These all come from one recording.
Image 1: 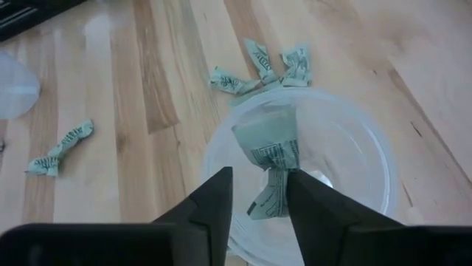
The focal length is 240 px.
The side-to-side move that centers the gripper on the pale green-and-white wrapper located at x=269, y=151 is 0.5 cm right.
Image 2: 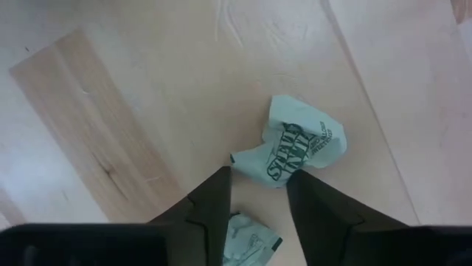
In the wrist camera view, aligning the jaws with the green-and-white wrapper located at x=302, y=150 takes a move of 1.7 cm right and 1.4 cm up.
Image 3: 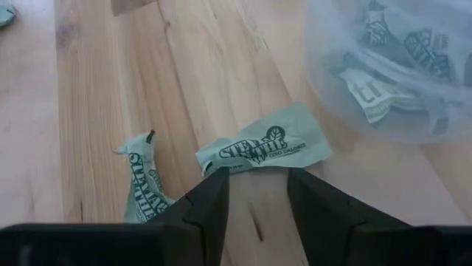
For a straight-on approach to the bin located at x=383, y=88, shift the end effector 5.1 cm right and 3.9 cm up.
